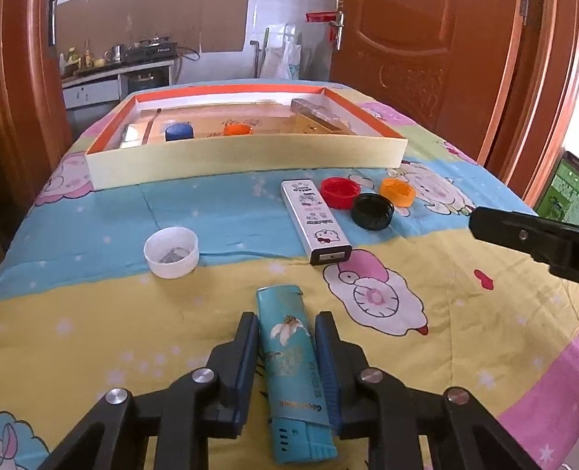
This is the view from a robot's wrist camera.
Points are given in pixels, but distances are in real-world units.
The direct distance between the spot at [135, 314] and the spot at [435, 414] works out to 13.0 cm.
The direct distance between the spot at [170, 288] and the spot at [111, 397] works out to 8.1 cm.
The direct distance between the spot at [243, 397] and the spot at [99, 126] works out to 42.1 cm.
